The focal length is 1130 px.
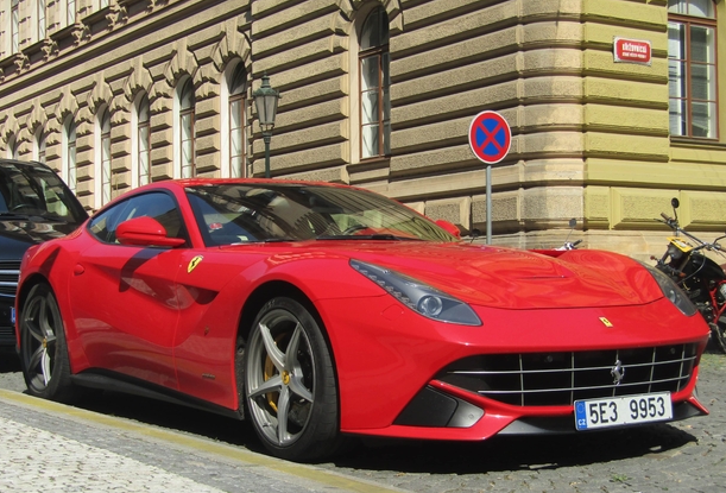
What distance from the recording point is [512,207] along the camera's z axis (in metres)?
14.8

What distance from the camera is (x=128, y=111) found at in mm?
27288

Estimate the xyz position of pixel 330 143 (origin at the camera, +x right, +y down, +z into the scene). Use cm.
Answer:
(-55, -176, 1924)

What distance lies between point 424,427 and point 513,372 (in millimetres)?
420

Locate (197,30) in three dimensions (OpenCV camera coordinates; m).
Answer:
(-3.49, -4.57, 23.95)

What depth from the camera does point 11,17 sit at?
3576 centimetres

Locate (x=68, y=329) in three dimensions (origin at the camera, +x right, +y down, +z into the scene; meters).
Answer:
(-1.80, 0.51, 6.91)

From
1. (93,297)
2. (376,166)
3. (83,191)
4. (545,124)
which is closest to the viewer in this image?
(93,297)

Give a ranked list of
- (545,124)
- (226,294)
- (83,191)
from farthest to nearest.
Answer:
(83,191)
(545,124)
(226,294)

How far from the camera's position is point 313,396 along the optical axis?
4.83 metres

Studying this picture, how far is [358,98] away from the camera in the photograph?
18924 mm

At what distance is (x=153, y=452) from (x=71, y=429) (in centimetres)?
81

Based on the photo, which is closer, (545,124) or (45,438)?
(45,438)

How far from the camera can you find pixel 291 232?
5.81 m

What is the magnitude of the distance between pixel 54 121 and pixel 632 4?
20581mm

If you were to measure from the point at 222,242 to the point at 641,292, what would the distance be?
2.10 metres

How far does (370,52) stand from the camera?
736 inches

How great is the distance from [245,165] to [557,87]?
945 cm

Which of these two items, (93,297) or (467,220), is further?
(467,220)

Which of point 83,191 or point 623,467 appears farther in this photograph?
point 83,191

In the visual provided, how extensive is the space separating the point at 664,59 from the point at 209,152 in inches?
434

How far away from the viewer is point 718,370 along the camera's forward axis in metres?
9.23

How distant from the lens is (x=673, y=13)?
15.9 metres
